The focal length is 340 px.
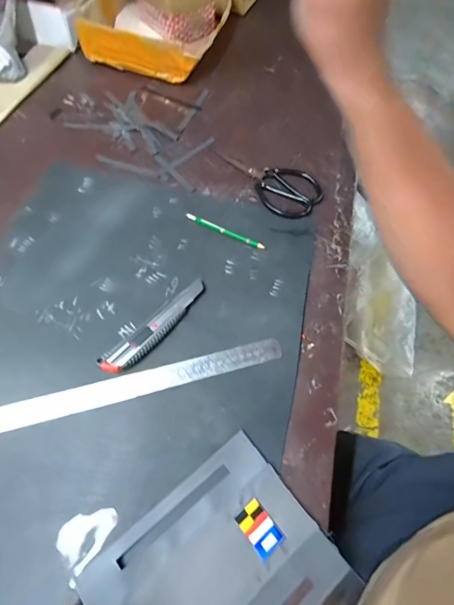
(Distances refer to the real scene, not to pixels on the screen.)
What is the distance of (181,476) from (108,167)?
1.675 ft

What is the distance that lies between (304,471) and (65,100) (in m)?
0.790

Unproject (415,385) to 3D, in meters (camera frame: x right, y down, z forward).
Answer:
(0.688, 0.302, 1.256)

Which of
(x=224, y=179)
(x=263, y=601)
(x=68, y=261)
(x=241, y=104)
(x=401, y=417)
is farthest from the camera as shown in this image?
(x=401, y=417)

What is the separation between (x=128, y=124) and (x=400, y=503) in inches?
30.24

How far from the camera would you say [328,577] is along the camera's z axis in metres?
0.354

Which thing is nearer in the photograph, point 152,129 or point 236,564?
point 236,564

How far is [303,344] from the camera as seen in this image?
0.469 meters

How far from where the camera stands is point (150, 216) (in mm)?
564

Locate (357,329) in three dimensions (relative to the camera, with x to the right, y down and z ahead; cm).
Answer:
(49.6, 10.3, 131.0)

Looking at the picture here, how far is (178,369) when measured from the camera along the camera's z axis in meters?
0.443

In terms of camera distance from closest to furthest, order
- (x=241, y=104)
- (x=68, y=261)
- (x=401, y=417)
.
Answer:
1. (x=68, y=261)
2. (x=241, y=104)
3. (x=401, y=417)

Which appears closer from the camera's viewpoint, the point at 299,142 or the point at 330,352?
the point at 330,352

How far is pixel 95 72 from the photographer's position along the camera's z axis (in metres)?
0.738

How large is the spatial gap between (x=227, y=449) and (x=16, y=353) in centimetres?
29.5

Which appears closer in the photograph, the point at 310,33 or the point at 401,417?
the point at 310,33

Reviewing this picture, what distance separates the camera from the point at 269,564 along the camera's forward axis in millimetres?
356

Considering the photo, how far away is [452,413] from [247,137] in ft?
3.908

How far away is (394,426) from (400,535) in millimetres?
817

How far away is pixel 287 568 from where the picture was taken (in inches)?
14.03

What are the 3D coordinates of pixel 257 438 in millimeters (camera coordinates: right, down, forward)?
(36, 161, 408)

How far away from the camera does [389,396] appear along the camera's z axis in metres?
1.213

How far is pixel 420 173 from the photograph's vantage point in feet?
0.972
